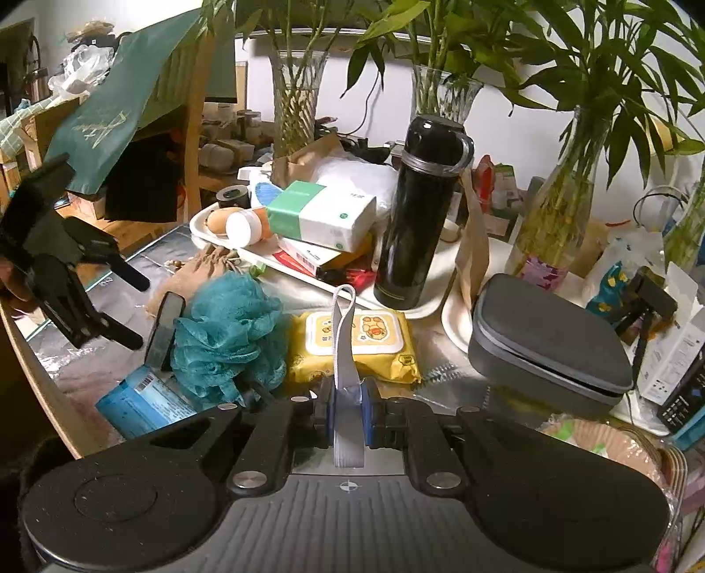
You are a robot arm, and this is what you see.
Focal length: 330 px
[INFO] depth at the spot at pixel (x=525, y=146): 764 mm.
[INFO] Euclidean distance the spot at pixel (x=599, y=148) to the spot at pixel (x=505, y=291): 264 mm.
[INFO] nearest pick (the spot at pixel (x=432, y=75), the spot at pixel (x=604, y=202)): The spot at pixel (x=432, y=75).
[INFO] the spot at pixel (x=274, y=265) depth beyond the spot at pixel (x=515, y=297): 89 mm.
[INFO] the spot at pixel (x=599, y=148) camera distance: 325 mm.
